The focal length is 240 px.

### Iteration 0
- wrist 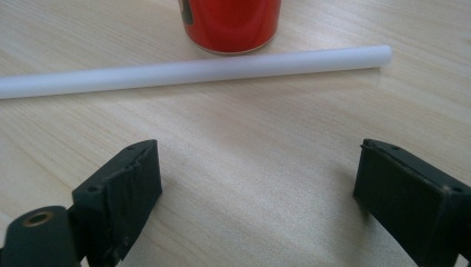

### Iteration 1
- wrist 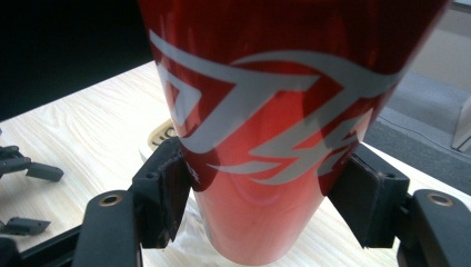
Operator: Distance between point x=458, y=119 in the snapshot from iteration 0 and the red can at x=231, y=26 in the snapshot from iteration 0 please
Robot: My estimate is 12.3 centimeters.
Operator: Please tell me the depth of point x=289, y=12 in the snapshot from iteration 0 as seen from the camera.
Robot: Its depth is about 15.9 centimeters.
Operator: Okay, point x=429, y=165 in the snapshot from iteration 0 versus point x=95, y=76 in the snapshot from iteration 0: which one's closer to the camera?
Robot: The closer one is point x=429, y=165 in the snapshot from iteration 0.
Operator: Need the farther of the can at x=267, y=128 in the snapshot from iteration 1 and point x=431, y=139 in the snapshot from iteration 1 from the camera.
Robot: Probably point x=431, y=139 in the snapshot from iteration 1.
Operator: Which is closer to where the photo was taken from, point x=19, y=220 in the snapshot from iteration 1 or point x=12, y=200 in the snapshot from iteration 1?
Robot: Point x=19, y=220 in the snapshot from iteration 1 is the nearer one.
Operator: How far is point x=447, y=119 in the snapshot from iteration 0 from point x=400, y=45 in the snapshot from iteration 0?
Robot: roughly 5.3 centimeters
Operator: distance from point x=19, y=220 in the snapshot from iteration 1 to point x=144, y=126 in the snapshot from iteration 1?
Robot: 22.3 centimeters or so.
